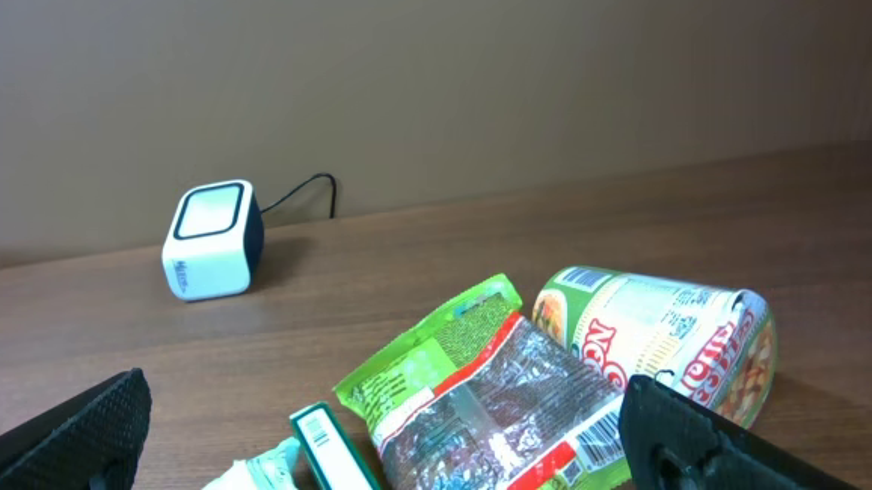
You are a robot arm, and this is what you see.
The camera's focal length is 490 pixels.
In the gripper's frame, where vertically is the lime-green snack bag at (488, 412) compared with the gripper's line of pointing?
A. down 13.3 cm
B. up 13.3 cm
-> A
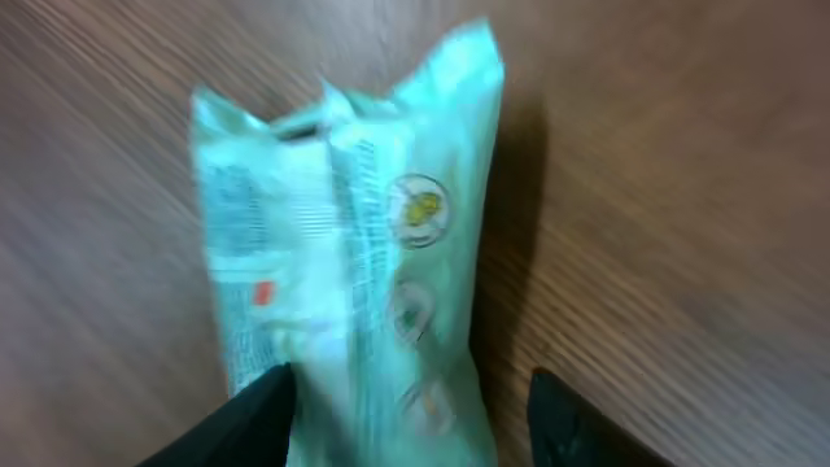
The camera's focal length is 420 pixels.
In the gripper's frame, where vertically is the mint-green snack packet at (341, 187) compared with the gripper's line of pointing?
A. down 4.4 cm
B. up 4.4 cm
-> B
